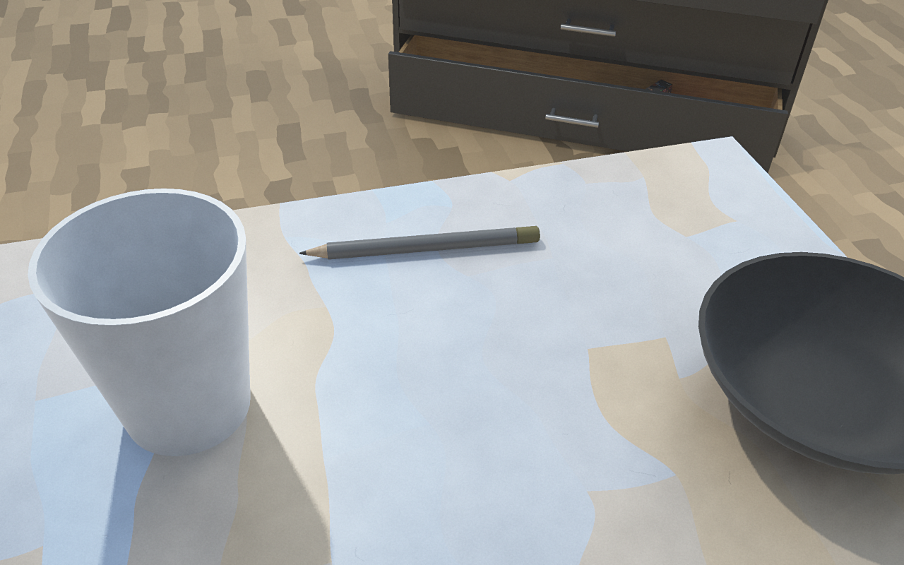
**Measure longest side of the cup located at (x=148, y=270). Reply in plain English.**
It comes to about 11.7 cm.

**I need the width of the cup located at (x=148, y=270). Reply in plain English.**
The cup located at (x=148, y=270): about 7.8 cm.

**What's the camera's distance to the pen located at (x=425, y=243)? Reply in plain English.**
47.9 cm or so.

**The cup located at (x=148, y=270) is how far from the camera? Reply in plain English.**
I'd say 38.1 cm.

